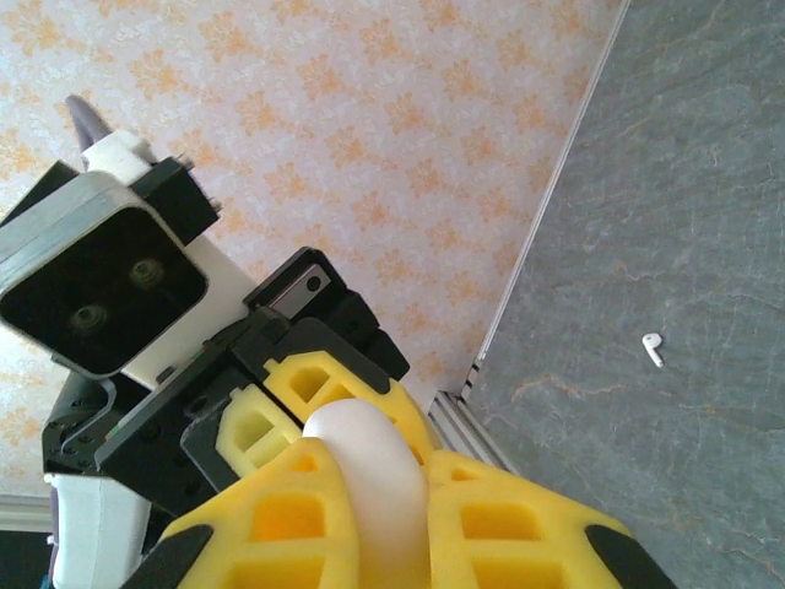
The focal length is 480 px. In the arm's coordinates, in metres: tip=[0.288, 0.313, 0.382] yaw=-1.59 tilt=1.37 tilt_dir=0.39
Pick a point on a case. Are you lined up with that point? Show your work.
Case: pixel (362, 473)
Going straight down, the gripper lands at: (399, 470)
Offset right in the image ≈ 0.008 m (measured in the arm's xy plane; from this camera angle, the point appears left of the landing spot)
Offset up in the image ≈ -0.004 m
Image right, in the arm's axes = (cos(yaw), sin(yaw)) = (cos(-1.59), sin(-1.59)) = (-0.019, -1.000)
Image up, in the arm's axes = (-sin(yaw), cos(yaw)) = (1.000, -0.019)
Move = offset right · image right + offset up · image up = 0.008 · (-0.019, -1.000) + (-0.004) · (1.000, -0.019) = (-0.004, -0.008) m
Target = tip + move = (0.288, 0.313) + (-0.004, -0.008) = (0.284, 0.305) m
Distance to move = √((-0.004)² + (-0.008)²) = 0.009 m
Lined up (within 0.02 m)? 0.009 < 0.02, so yes
